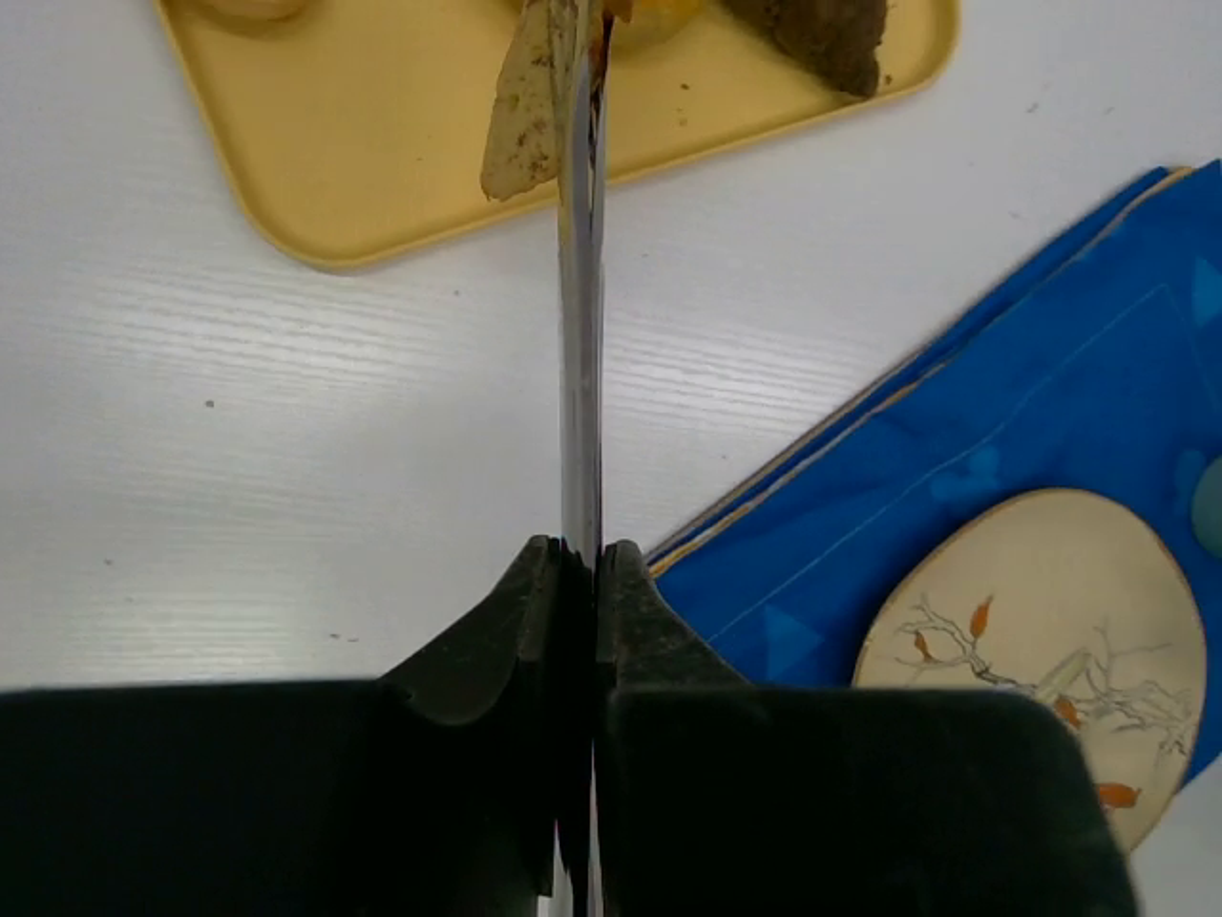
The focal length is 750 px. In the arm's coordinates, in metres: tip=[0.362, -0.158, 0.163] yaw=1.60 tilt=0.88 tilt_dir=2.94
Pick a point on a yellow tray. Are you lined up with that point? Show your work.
Yellow tray: at (346, 109)
Going straight down, the gripper lands at: (499, 493)
Error right in the image: about -0.055 m
Error up in the image: about 0.142 m
Image right, in the arm's axes = (cos(yaw), sin(yaw)) = (cos(1.60), sin(1.60)) = (-0.029, 1.000)
Image up, in the arm's axes = (-sin(yaw), cos(yaw)) = (-1.000, -0.029)
Move = error right * image right + error up * image up = -0.055 * (-0.029, 1.000) + 0.142 * (-1.000, -0.029) = (-0.140, -0.059) m
Target = tip + move = (0.362, -0.158) + (-0.140, -0.059) = (0.222, -0.217) m
Distance to move = sqrt((-0.140)^2 + (-0.059)^2) = 0.152 m
Lined up (within 0.02 m)? 0.152 >= 0.02, so no
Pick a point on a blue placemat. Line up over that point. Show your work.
Blue placemat: at (1079, 381)
Going straight down, the gripper lands at: (499, 493)
Error right in the image: about 0.279 m
Error up in the image: about 0.048 m
Image right, in the arm's axes = (cos(yaw), sin(yaw)) = (cos(1.60), sin(1.60)) = (-0.029, 1.000)
Image up, in the arm's axes = (-sin(yaw), cos(yaw)) = (-1.000, -0.029)
Move = error right * image right + error up * image up = 0.279 * (-0.029, 1.000) + 0.048 * (-1.000, -0.029) = (-0.056, 0.278) m
Target = tip + move = (0.362, -0.158) + (-0.056, 0.278) = (0.306, 0.120) m
Distance to move = sqrt((-0.056)^2 + 0.278^2) = 0.284 m
Lined up before moving (within 0.02 m)? 0.284 >= 0.02, so no
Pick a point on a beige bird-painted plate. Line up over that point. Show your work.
Beige bird-painted plate: at (1058, 602)
Going straight down, the gripper lands at: (499, 493)
Error right in the image: about 0.268 m
Error up in the image: about -0.059 m
Image right, in the arm's axes = (cos(yaw), sin(yaw)) = (cos(1.60), sin(1.60)) = (-0.029, 1.000)
Image up, in the arm's axes = (-sin(yaw), cos(yaw)) = (-1.000, -0.029)
Move = error right * image right + error up * image up = 0.268 * (-0.029, 1.000) + (-0.059) * (-1.000, -0.029) = (0.051, 0.270) m
Target = tip + move = (0.362, -0.158) + (0.051, 0.270) = (0.413, 0.112) m
Distance to move = sqrt(0.051^2 + 0.270^2) = 0.275 m
Lined up before moving (within 0.02 m)? 0.275 >= 0.02, so no
